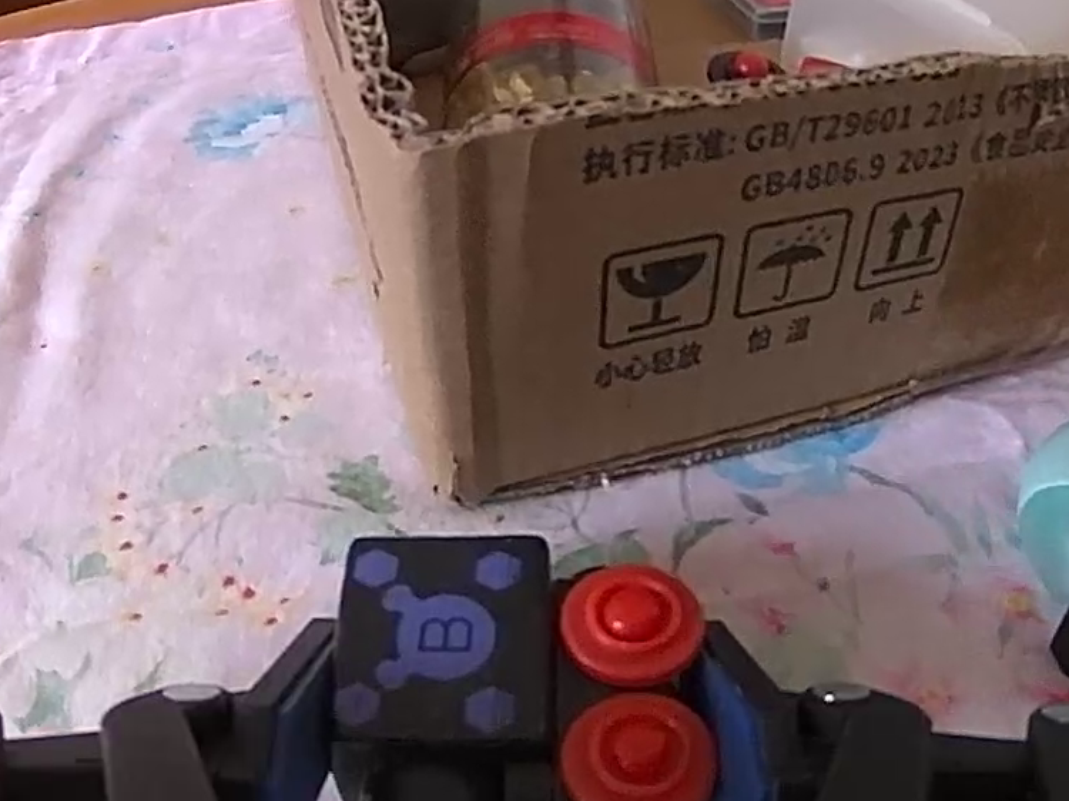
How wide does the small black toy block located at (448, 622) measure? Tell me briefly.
Roughly 27 mm.
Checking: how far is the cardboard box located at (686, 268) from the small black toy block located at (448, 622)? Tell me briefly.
Around 66 mm, point to point.
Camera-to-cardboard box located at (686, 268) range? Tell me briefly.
Approximately 164 mm.
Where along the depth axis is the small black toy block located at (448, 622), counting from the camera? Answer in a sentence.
I'd estimate 136 mm.
